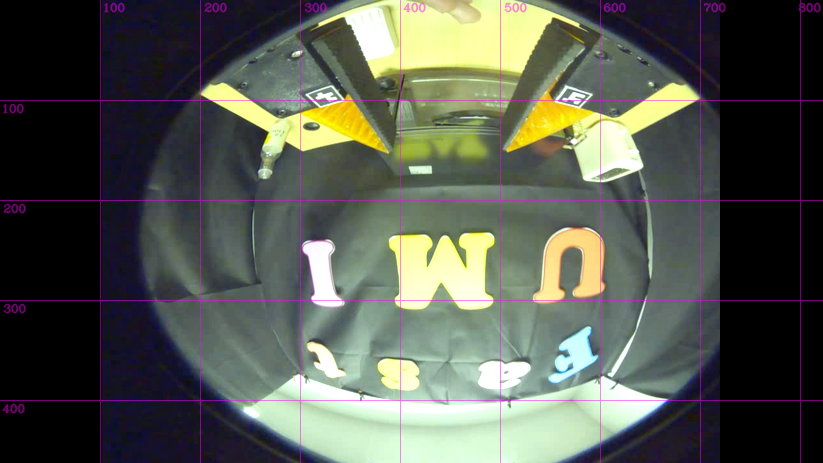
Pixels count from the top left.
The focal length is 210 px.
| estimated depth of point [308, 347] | 79.7 cm. |
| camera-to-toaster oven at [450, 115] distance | 23.7 cm. |
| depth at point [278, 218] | 78.0 cm. |
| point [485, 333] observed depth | 65.3 cm. |
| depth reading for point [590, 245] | 54.1 cm. |
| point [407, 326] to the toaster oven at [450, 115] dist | 77.3 cm. |
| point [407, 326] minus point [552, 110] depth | 65.1 cm. |
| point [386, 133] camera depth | 12.6 cm. |
